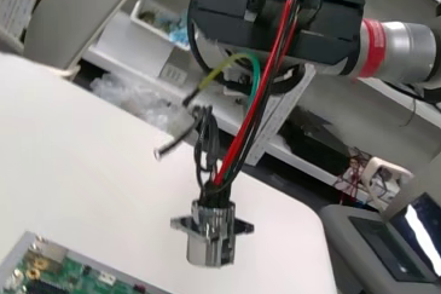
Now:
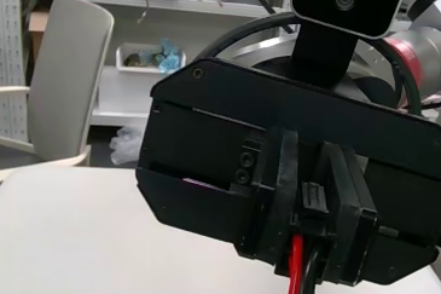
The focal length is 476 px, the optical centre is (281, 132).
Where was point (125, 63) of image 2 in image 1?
[139, 16]
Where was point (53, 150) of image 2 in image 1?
[43, 56]
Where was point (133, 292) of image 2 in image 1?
[66, 203]
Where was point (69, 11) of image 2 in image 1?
out of view
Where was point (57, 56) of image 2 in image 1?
out of view
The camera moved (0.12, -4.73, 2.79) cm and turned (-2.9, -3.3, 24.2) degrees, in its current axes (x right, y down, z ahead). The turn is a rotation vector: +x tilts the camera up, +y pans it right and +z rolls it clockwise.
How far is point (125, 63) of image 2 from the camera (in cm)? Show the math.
In image 1: (139, 16)
Lens distortion: small
Corrected for the turn = (139, 16) rotated by (2.9, 3.3, -24.2) degrees = (127, 56)
Parallax in y = 56 - 63 = -7 px, too small to triangulate
Depth ≈ 275.5 cm
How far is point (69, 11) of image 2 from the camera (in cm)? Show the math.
In image 1: out of view, so can't triangulate
Depth ≈ 124.6 cm
